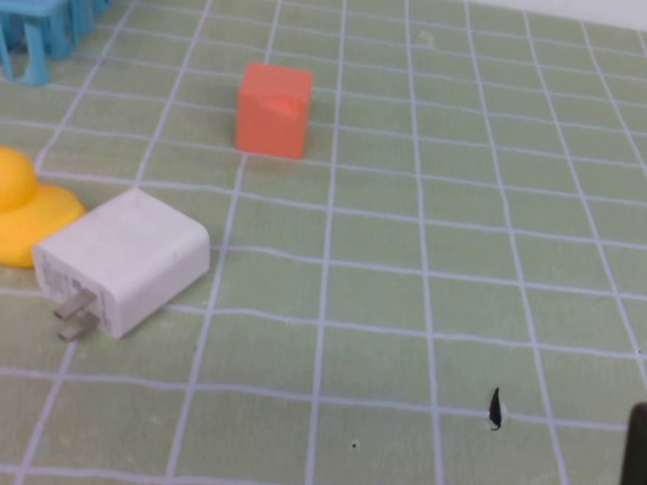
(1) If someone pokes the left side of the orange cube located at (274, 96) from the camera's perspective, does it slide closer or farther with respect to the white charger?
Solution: farther
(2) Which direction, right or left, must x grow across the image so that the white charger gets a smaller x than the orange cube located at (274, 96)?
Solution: right
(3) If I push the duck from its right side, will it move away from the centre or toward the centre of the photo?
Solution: away from the centre
